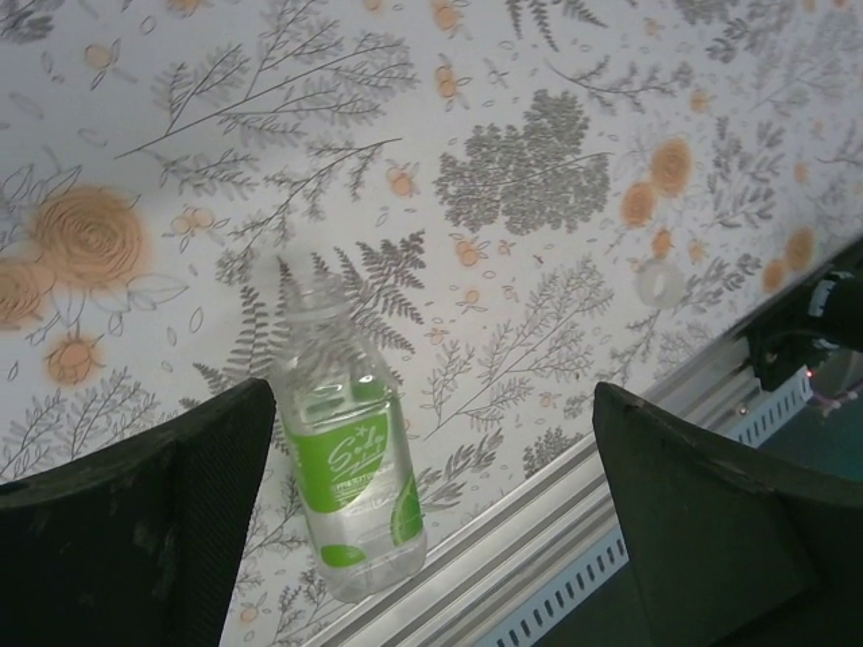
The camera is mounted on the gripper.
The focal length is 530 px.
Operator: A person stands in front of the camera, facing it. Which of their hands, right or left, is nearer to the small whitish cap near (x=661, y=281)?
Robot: Left
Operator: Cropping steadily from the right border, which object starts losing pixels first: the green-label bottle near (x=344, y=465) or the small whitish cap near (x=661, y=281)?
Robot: The small whitish cap
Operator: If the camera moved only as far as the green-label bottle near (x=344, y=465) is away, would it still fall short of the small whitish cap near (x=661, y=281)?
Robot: Yes
